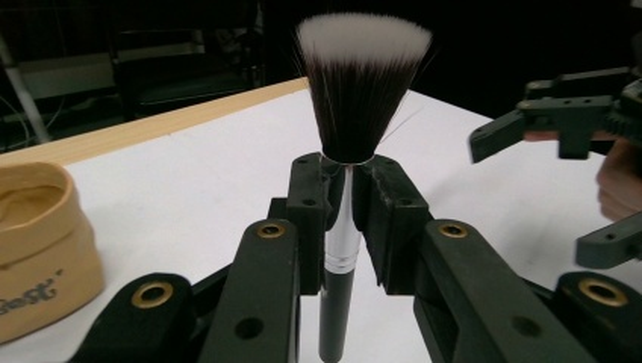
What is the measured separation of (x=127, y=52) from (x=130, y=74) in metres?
0.441

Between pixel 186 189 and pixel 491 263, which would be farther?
pixel 186 189

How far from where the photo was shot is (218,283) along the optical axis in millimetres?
71

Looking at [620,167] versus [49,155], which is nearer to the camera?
[620,167]

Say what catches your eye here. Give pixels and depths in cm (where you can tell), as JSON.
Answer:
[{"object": "tan pouch", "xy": [37, 242], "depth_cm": 16.9}, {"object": "brush", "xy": [362, 83]}]

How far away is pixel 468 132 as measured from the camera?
0.472 meters

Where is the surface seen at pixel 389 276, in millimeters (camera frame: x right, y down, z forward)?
(18, 25, 86)

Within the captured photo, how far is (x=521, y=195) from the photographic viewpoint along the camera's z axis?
1.163 feet

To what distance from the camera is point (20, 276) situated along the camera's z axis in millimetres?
170

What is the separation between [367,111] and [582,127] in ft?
0.658

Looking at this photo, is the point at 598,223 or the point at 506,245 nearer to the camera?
the point at 506,245

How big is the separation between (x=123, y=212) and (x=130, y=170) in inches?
2.59

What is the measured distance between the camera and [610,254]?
15.2 cm

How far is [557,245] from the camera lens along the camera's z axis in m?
0.296

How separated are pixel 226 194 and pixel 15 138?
1.738m

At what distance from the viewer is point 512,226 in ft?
1.028

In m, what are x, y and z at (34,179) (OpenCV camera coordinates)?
(-0.179, -0.002, 0.203)

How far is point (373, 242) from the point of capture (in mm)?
95
